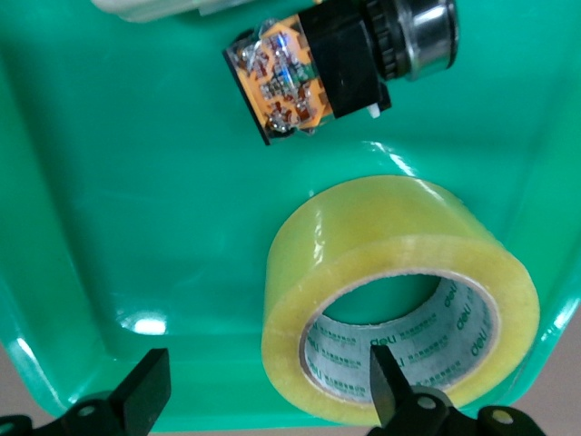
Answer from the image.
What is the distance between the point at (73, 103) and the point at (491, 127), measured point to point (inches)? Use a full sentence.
The vector from the point at (73, 103) to the point at (491, 127) has a length of 6.5 in.

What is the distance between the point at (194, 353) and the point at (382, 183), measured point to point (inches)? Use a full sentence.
The vector from the point at (194, 353) to the point at (382, 183) has a length of 5.7 in.

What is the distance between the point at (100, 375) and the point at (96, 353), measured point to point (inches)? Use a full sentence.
The vector from the point at (100, 375) to the point at (96, 353) has a length of 0.5 in.

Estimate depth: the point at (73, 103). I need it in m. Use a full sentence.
The z-distance from the camera to the point at (73, 103) is 0.132 m.

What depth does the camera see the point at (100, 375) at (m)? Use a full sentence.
Relative to the camera, the point at (100, 375) sits at a depth of 0.194 m.

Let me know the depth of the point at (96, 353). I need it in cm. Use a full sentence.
From the lens, the point at (96, 353) is about 19.4 cm away.

